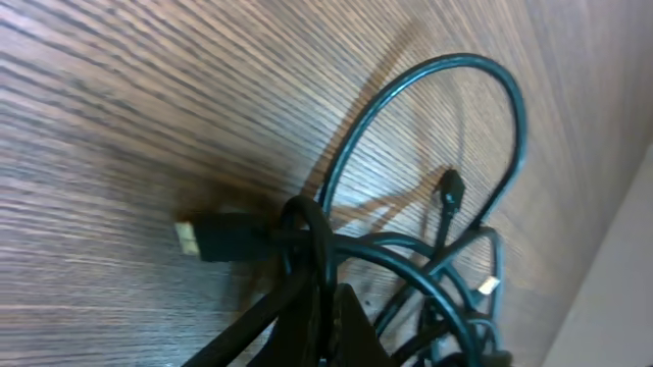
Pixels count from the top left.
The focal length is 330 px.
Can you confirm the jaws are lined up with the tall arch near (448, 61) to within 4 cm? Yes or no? No.
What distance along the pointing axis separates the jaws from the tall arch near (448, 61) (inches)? 3.4 in.
